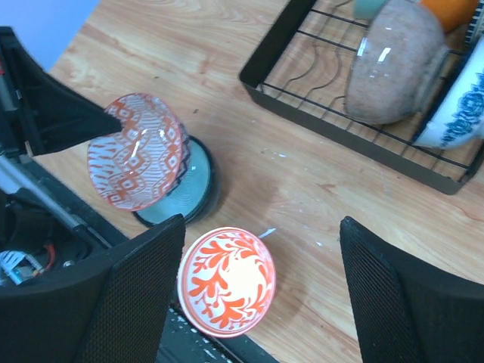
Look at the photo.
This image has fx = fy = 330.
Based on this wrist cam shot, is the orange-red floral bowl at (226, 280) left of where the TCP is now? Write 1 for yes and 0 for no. 1
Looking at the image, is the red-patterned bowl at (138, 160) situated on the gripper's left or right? left
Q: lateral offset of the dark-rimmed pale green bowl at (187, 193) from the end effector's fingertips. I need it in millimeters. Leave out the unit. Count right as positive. -101
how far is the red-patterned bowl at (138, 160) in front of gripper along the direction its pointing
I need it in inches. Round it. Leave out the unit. 6
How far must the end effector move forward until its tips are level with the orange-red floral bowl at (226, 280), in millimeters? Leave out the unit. 79
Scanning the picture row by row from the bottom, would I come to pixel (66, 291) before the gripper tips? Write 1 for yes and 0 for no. 1
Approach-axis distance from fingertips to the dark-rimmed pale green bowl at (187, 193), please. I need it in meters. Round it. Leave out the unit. 0.16
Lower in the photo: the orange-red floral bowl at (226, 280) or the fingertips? the orange-red floral bowl at (226, 280)
